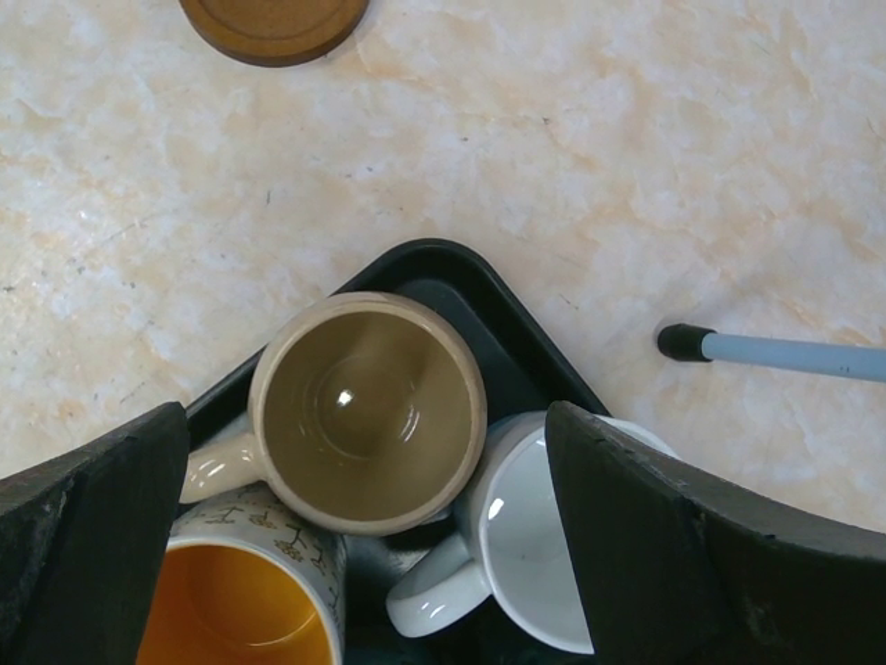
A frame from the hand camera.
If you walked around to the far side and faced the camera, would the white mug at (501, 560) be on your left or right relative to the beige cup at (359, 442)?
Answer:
left
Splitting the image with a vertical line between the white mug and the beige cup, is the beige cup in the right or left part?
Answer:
left
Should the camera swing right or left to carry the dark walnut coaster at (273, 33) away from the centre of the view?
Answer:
right
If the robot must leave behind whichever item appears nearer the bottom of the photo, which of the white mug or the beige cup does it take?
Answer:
the beige cup
